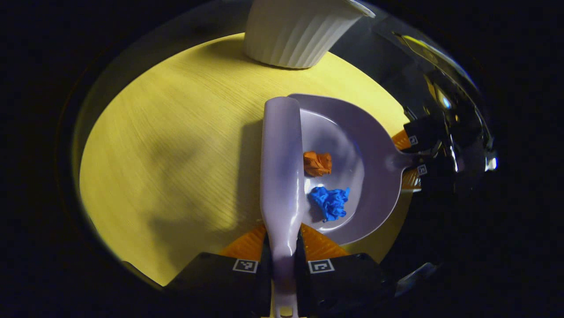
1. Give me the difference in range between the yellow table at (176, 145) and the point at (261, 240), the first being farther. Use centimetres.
3.6
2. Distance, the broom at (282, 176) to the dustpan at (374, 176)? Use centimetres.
14.3
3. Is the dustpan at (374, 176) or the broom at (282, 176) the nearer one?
broom
